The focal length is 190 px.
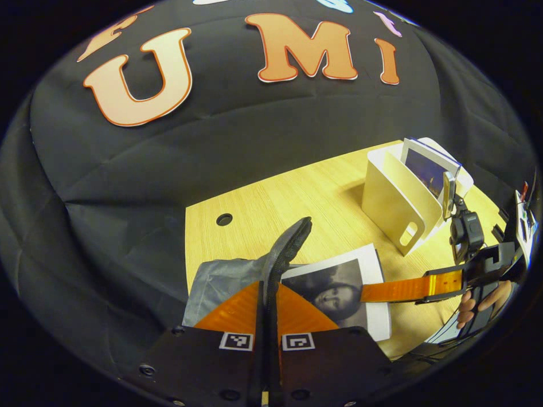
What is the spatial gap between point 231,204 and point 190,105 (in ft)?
1.332

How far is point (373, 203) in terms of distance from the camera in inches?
17.86

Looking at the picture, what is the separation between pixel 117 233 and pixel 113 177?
268mm

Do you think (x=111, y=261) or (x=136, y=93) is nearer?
(x=136, y=93)

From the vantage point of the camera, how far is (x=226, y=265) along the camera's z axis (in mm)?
409

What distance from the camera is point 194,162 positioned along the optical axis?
0.552m

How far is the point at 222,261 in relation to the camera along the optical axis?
0.426 meters

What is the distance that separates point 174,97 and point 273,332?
1.809 ft

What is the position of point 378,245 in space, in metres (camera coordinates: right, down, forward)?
(0.293, 0.125, 0.425)

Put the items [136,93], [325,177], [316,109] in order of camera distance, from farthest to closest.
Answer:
[325,177]
[316,109]
[136,93]

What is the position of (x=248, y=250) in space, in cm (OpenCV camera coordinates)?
(-6.3, 14.8, 49.4)

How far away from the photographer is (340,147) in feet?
2.398

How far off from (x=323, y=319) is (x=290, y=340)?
29mm

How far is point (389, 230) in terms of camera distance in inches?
16.35

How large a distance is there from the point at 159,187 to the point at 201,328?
62.7 cm

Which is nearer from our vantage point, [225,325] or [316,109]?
[225,325]

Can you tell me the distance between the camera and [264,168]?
2.239 feet

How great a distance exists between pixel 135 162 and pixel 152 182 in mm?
108

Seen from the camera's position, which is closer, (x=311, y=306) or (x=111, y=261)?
(x=311, y=306)

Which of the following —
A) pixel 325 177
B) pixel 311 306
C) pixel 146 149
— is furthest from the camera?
pixel 325 177

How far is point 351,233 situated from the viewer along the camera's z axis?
473 mm

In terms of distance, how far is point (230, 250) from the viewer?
1.654 feet

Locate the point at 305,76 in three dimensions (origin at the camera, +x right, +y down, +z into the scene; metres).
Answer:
(0.113, -0.452, 0.436)
